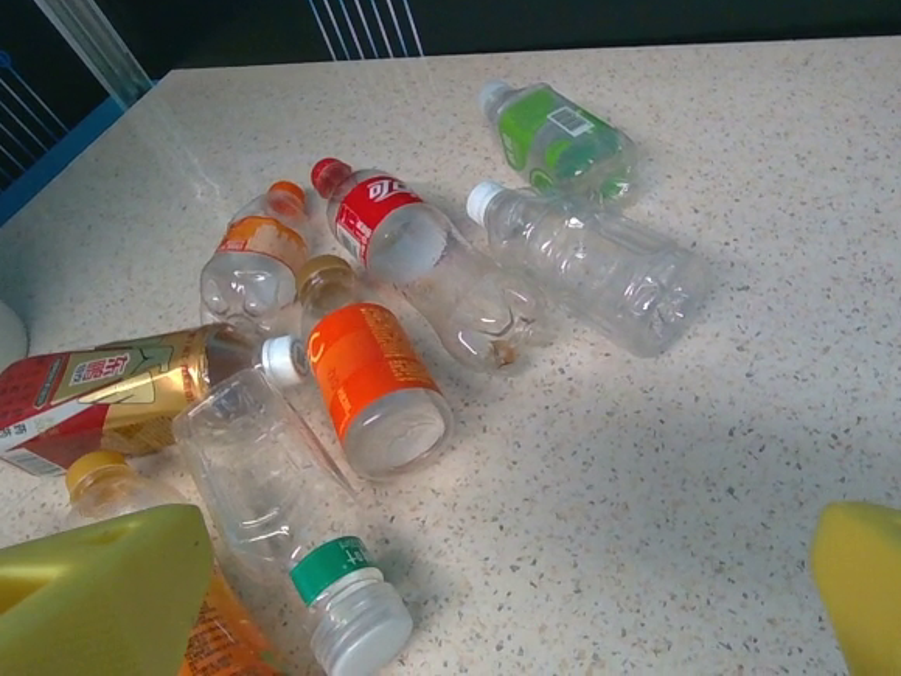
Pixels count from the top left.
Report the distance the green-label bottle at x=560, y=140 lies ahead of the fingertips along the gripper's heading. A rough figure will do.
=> ~342 millimetres.
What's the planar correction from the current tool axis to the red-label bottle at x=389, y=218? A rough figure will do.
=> Left 72 millimetres, then down 46 millimetres.
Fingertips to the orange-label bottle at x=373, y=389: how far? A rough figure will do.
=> ~216 millimetres.
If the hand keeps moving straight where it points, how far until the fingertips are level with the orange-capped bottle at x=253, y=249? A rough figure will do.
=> ~314 millimetres.
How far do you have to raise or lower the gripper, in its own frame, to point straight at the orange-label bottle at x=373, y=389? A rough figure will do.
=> Down 96 millimetres.
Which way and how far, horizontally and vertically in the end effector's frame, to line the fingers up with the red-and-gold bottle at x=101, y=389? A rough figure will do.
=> Left 226 millimetres, then down 118 millimetres.
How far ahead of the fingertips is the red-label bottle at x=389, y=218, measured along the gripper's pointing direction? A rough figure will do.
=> ~300 millimetres.
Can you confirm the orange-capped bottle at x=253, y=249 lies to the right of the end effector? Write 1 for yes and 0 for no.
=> 0
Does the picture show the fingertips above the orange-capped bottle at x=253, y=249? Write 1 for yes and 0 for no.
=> 0.
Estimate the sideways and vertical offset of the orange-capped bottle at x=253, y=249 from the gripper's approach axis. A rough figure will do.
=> Left 168 millimetres, then down 72 millimetres.
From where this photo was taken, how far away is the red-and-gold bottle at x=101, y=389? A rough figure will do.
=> ~339 millimetres.
